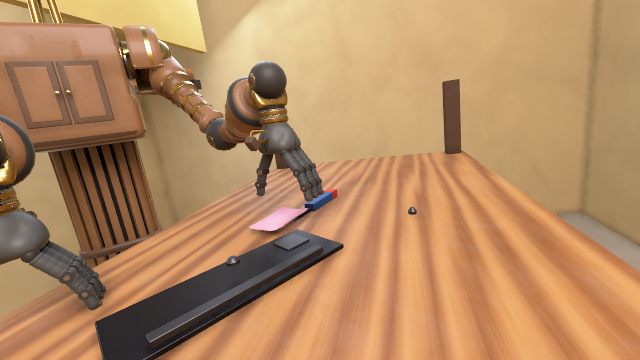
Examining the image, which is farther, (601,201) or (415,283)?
(601,201)

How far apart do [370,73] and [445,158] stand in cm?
147.2

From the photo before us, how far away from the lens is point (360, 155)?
2.54m

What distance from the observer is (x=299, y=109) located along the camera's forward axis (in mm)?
2573

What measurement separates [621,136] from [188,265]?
2.50 m

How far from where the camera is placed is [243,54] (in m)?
2.57

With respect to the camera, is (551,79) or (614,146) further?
(551,79)

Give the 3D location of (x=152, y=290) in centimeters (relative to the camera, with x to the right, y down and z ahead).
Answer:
(-25.9, 17.1, 44.6)

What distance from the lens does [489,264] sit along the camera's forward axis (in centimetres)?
39.4

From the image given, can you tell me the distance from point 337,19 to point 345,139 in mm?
963

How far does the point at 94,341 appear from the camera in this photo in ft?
1.14

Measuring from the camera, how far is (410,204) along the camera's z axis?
66.6 centimetres

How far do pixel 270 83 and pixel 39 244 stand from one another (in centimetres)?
42.6

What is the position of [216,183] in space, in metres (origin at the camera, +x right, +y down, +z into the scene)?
(-1.069, 0.036, 2.977)

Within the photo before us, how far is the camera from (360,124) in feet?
8.12

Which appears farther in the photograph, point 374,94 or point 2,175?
point 374,94

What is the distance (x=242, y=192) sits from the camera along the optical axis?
1.01 metres

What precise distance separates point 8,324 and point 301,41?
2454 mm

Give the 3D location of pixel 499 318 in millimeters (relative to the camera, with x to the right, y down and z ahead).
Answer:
(186, 144, 299)

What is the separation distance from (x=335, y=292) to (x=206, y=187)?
2905mm

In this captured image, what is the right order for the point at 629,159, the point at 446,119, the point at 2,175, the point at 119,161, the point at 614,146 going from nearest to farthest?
1. the point at 2,175
2. the point at 119,161
3. the point at 446,119
4. the point at 629,159
5. the point at 614,146

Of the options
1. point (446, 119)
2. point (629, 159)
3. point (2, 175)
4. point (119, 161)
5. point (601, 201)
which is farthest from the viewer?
point (601, 201)

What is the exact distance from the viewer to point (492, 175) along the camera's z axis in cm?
80.6
